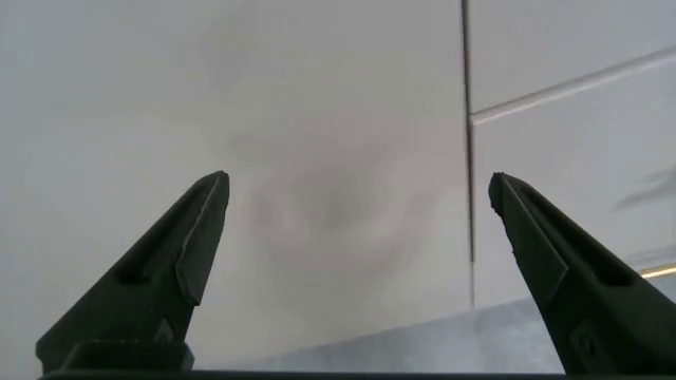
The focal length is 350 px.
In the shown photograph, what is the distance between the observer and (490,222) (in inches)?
10.05

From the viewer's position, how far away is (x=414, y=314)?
15.61 inches

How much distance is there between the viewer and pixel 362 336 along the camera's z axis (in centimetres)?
43.2
